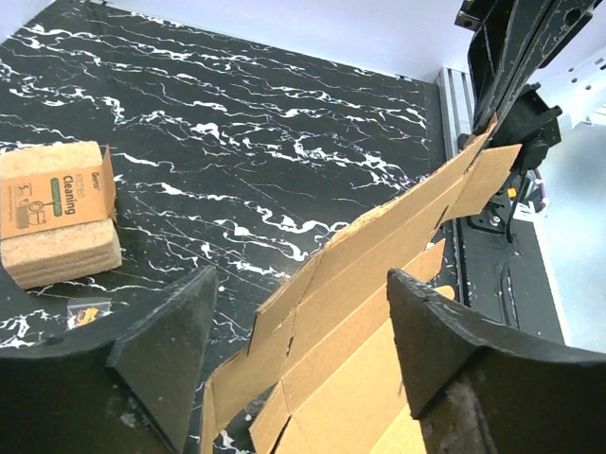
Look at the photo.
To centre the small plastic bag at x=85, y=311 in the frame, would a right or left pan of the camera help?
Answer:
left
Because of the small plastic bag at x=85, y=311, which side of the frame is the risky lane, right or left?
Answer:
left
